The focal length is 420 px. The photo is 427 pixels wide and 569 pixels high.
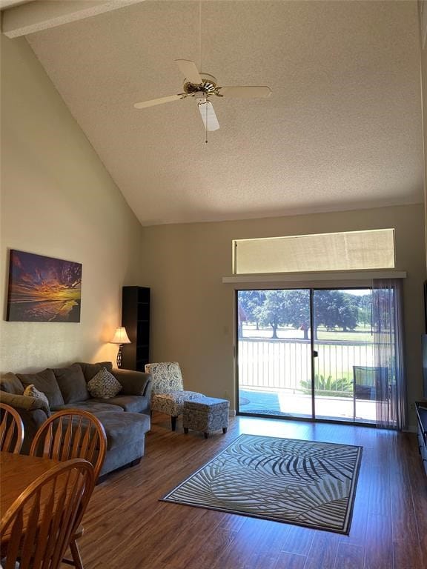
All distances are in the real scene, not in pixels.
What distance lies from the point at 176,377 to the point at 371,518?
3.76 meters

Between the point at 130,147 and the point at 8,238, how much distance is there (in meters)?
2.32

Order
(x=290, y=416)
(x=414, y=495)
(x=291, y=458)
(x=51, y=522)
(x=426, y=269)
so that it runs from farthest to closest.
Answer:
1. (x=290, y=416)
2. (x=426, y=269)
3. (x=291, y=458)
4. (x=414, y=495)
5. (x=51, y=522)

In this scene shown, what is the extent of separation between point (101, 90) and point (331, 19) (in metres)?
2.93

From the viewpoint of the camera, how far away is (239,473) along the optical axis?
13.8ft

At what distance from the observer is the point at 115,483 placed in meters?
3.92

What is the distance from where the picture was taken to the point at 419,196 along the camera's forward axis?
605 cm

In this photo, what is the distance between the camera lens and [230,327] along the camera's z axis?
7.00 metres

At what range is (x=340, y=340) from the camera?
6.44 meters

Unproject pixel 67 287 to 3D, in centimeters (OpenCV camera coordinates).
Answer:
(-202, 5, 579)

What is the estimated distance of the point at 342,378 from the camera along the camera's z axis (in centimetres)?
641

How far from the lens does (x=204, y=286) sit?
7266 mm

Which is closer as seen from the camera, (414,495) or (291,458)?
(414,495)

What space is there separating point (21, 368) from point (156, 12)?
4283mm

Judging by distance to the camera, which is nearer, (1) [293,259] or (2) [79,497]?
(2) [79,497]

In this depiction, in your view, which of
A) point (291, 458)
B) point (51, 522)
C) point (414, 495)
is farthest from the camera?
point (291, 458)

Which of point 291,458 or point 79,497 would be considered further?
point 291,458

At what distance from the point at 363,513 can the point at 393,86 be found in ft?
14.1

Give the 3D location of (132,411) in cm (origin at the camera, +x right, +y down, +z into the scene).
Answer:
(-104, 163, 539)

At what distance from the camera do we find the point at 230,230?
719 cm

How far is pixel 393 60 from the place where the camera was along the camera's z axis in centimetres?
436

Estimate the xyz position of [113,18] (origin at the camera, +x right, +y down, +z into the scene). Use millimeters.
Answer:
(-1104, -2929, 4609)

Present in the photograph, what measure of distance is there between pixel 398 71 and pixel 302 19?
46.0 inches
